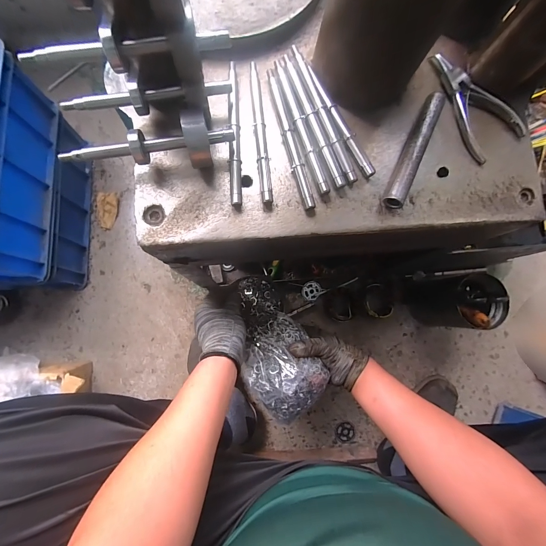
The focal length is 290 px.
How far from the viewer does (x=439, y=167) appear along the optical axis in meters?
0.327

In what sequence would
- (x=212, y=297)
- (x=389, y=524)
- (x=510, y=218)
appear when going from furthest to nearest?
1. (x=212, y=297)
2. (x=510, y=218)
3. (x=389, y=524)

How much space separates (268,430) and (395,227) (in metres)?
0.590

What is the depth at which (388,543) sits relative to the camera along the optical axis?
24.9cm

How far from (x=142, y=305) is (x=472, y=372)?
862mm

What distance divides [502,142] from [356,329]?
1.613ft

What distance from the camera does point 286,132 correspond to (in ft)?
1.007

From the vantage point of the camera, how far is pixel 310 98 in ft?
1.024

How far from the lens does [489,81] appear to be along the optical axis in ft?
1.119

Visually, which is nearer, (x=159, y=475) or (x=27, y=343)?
(x=159, y=475)

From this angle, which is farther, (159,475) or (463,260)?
(463,260)

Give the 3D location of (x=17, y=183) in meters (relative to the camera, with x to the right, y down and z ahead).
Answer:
(-0.449, -0.158, 0.501)

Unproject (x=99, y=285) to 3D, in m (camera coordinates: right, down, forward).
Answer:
(-0.427, 0.031, 0.703)

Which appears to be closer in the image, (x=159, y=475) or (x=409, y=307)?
(x=159, y=475)

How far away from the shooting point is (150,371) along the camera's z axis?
0.686m

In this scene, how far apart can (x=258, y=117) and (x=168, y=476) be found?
1.232ft

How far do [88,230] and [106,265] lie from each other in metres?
0.097

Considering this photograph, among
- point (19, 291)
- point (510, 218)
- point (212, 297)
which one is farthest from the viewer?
point (19, 291)

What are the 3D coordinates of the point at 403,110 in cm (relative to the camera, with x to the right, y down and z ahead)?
(15.3, -19.1, 33.5)

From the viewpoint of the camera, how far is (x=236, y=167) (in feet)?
0.978

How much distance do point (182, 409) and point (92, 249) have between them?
0.552m

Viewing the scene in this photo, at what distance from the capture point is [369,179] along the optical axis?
317 mm

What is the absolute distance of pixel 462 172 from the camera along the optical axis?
329mm
